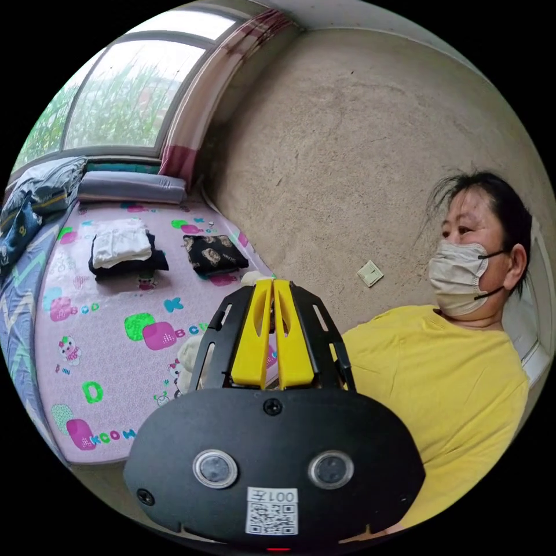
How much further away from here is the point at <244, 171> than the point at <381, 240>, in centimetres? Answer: Approximately 53.9 cm
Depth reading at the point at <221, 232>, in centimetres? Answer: Approximately 147.5 cm
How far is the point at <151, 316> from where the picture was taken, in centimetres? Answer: Approximately 64.1 cm
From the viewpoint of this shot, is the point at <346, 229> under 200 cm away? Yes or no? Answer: Yes
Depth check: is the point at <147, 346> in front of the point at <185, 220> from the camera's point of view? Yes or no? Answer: Yes
